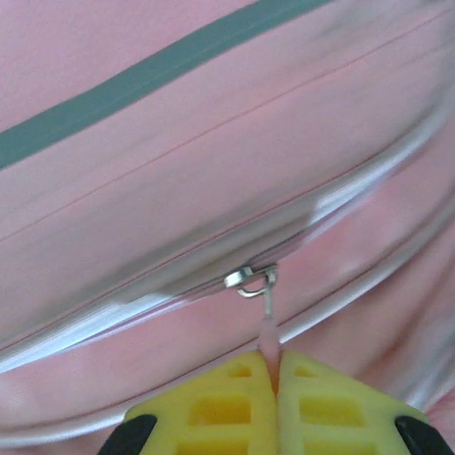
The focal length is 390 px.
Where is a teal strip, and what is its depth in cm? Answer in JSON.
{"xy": [127, 87], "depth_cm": 14.0}
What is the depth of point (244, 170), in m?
0.15
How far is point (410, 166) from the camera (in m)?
0.16
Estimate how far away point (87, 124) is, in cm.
13.9
